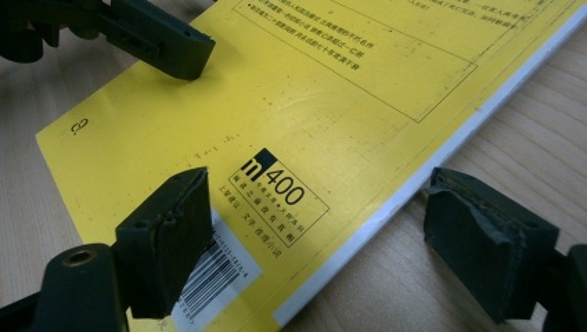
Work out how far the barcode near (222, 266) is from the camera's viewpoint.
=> 123 millimeters
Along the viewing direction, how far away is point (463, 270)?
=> 79 millimeters
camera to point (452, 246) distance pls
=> 83 millimeters
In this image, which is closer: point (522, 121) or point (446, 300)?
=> Point (446, 300)
